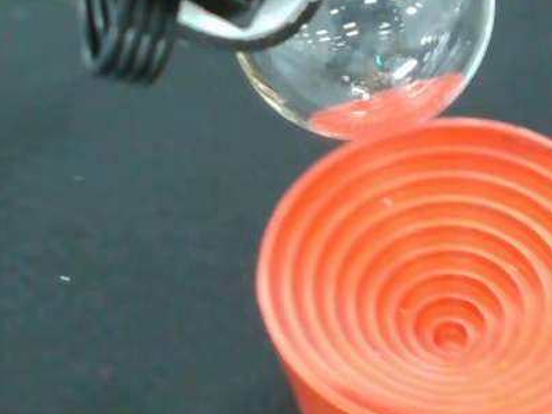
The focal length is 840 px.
Is point x=392, y=203 nearer the camera than point x=37, y=6, or is it the reverse?
point x=392, y=203

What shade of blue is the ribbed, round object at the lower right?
Orange

The empty red ribbed stand @ x=457, y=319 or point x=516, y=22, which one's closer?
empty red ribbed stand @ x=457, y=319

Which is closer to where the photo was taken from, point x=320, y=342 or point x=109, y=396?
point x=320, y=342

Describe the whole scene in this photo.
A clear, rounded glass vessel is at the top of the view, near black ribbed parts at the upper left. Below it at the lower right is an orange round object with concentric ridges inside. The background is a dark surface with a few tiny pale specks.

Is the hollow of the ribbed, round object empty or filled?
The hollow of the ribbed object is empty.

When you look at this photo, can you tell me which of the two, point x=66, y=272 or point x=232, y=57, is positioned farther away from the camera that took it?
point x=232, y=57

